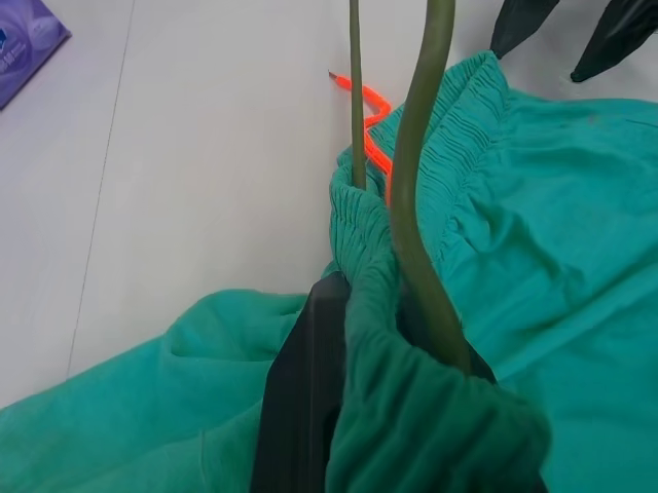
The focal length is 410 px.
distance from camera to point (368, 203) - 8.7 centimeters
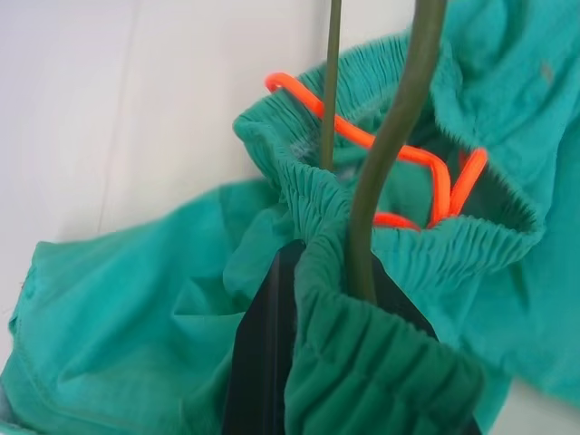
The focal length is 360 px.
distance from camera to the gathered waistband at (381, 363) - 5.8 centimeters
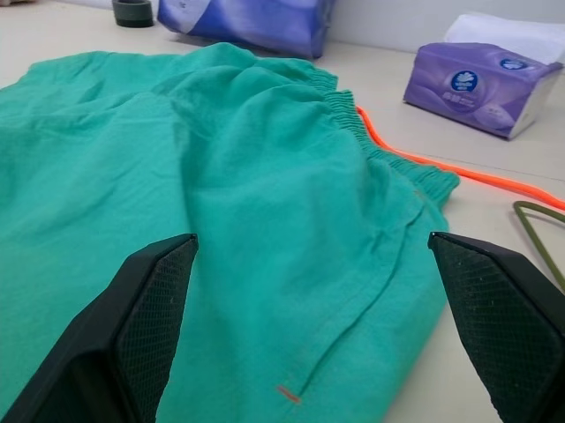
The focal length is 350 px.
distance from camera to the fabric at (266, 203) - 17.8 centimeters
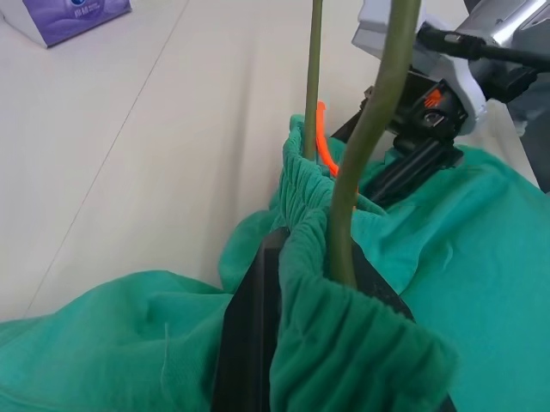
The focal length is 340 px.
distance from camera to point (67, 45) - 37.8 centimeters
